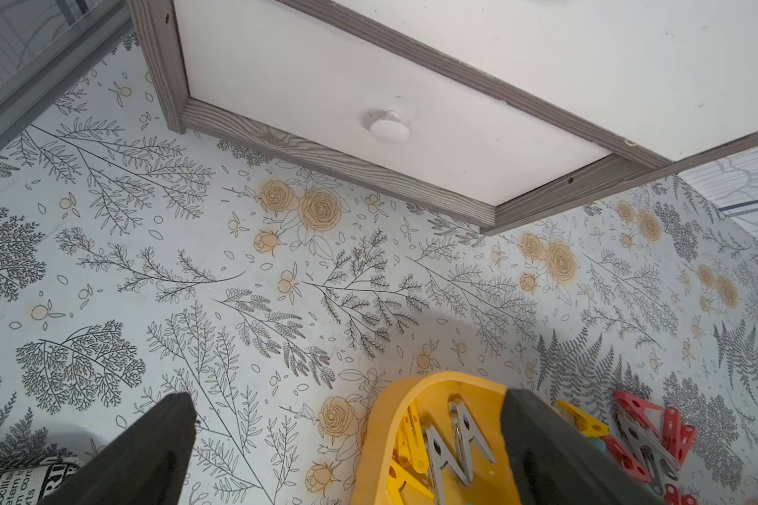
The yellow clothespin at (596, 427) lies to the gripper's right.
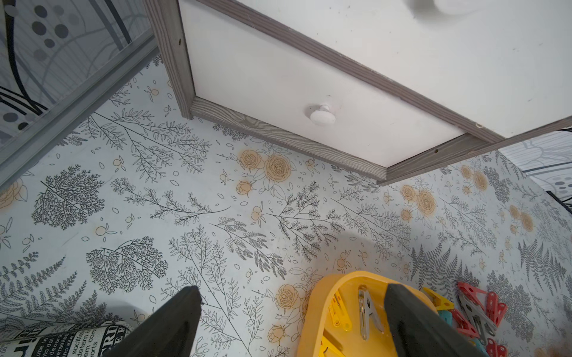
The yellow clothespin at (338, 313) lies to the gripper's right.
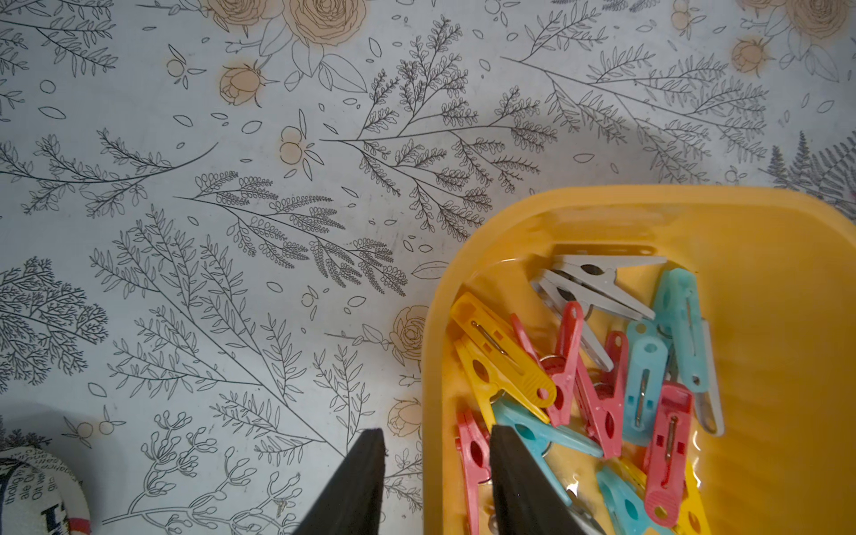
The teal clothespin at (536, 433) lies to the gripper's right.
